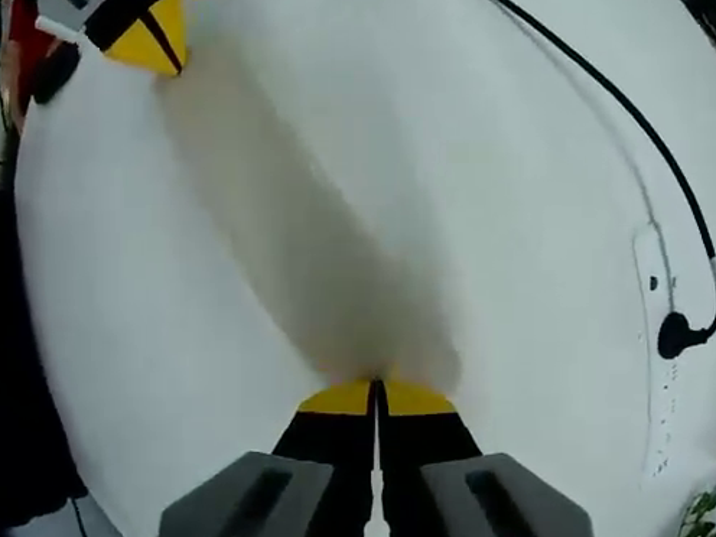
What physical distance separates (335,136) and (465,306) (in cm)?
11.4

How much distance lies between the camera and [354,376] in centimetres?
15.3

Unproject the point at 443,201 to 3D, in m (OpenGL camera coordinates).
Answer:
(0.045, 0.035, -0.152)

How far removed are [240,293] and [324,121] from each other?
0.345 feet

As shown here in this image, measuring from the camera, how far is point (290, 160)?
0.156 meters

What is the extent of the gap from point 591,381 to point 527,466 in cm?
6.9

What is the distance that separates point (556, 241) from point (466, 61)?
4.93 inches

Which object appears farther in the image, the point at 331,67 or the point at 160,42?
the point at 331,67

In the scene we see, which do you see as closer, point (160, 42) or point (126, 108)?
point (160, 42)

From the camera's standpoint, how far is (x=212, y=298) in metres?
0.157

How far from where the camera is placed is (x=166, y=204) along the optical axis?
15.9cm

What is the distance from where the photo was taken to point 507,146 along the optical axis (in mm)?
150

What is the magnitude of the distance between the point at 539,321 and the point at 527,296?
17 millimetres

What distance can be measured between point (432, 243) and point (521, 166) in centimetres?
7.1

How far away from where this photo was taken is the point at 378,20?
15.5 cm

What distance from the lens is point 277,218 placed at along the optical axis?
156 mm

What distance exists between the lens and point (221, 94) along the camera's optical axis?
0.159m

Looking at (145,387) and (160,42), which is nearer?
(160,42)

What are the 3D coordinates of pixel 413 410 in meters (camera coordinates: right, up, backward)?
(0.017, -0.045, -0.088)

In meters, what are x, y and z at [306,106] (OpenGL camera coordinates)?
(-0.030, 0.093, -0.156)

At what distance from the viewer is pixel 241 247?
157mm
